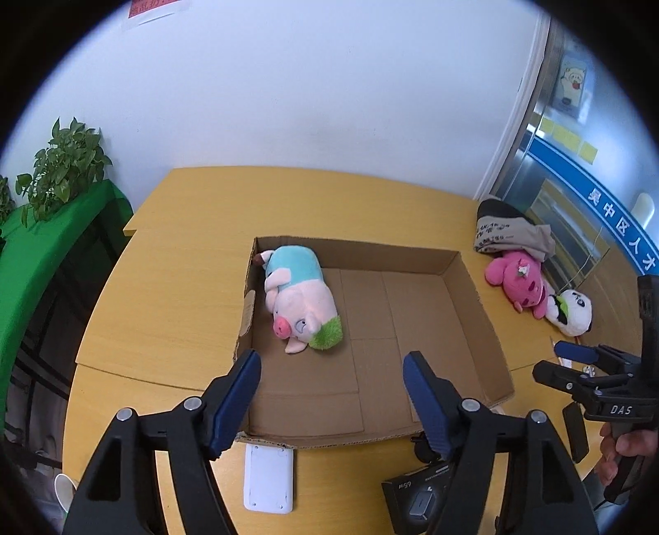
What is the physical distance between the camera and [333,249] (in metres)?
0.48

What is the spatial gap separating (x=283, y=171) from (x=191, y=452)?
2.852 feet

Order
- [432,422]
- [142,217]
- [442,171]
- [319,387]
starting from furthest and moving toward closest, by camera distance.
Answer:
[442,171]
[142,217]
[319,387]
[432,422]

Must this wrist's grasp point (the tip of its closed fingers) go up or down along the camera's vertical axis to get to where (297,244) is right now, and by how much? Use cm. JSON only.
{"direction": "up", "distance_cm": 10.6}

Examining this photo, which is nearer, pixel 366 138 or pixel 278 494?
pixel 278 494

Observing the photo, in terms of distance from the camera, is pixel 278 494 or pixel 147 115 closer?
pixel 278 494

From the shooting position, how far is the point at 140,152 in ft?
2.17

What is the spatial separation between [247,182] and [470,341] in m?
0.74

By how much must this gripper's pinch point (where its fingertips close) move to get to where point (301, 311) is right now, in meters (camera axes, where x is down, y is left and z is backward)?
(0.004, 0.039, -0.213)

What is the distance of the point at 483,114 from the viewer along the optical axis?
2.181 ft

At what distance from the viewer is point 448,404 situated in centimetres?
7.6

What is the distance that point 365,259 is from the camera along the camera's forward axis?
0.50 m

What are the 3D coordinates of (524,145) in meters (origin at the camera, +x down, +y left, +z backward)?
(-0.577, -0.812, -0.706)

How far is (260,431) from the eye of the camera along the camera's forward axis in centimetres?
29.5

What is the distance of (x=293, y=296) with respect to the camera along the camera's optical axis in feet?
1.16

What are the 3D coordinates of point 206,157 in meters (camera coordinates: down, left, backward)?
(-0.449, 0.442, -0.752)

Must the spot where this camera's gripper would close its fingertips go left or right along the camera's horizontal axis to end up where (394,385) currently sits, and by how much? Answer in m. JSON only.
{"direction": "right", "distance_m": 0.102}

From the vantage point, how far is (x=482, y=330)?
411 millimetres

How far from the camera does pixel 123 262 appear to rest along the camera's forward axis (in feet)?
1.46

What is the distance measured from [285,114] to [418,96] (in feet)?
1.47

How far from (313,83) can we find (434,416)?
2.801ft

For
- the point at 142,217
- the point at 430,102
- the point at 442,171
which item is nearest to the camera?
the point at 142,217

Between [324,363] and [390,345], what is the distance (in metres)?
0.12

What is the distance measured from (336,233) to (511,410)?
22.07 inches

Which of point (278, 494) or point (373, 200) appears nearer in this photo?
point (278, 494)

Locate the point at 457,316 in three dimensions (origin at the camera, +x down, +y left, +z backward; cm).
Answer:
(7.0, -26.6, -48.3)

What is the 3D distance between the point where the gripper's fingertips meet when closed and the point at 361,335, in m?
0.30
